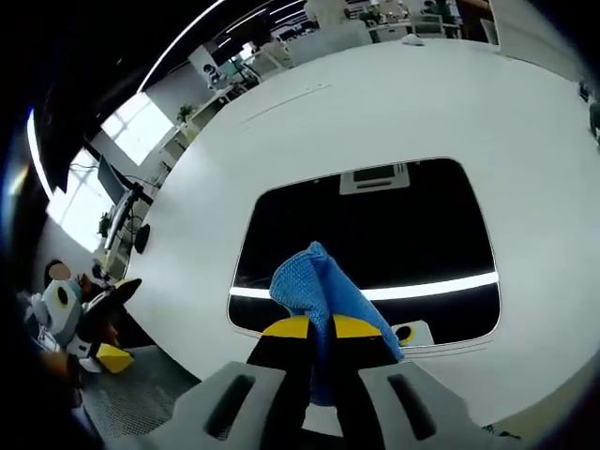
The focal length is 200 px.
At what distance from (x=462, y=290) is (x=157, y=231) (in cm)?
59.0

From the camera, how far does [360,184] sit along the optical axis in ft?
0.592

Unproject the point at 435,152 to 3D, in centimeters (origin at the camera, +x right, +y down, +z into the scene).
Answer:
(12.9, -7.9, 16.5)

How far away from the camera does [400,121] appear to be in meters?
0.209

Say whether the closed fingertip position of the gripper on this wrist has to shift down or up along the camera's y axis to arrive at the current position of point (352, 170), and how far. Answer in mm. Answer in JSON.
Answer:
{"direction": "up", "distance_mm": 115}

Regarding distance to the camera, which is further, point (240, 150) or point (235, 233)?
point (240, 150)

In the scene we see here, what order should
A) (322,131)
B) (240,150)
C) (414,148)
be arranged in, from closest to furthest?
(414,148)
(322,131)
(240,150)

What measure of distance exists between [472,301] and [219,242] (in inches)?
10.74

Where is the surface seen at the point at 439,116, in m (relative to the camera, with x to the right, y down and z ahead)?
(0.166, -0.145, 0.186)

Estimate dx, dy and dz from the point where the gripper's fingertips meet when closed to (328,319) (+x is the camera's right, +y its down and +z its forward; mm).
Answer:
(-2, -6, -28)

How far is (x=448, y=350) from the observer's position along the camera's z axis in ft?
0.288

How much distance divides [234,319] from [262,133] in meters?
0.340

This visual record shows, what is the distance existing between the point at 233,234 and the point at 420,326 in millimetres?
219

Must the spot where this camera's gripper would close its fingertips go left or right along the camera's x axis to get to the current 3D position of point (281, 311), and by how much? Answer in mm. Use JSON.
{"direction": "left", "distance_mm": 36}

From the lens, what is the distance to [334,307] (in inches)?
4.20

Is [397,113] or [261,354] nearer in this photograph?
[261,354]

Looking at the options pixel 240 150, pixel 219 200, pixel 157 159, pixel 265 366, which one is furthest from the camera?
pixel 157 159

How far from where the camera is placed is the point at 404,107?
0.726 feet

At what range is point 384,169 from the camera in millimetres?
177

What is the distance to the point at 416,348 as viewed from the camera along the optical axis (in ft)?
0.326

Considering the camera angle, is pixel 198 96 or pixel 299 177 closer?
pixel 299 177

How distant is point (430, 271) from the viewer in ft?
0.382

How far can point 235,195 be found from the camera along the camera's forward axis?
276mm

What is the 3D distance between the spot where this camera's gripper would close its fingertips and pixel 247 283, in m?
0.090

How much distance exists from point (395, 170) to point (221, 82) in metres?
4.668

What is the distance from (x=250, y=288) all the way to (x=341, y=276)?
10.2cm

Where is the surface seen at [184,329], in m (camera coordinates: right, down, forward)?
(-0.168, 0.134, 0.195)
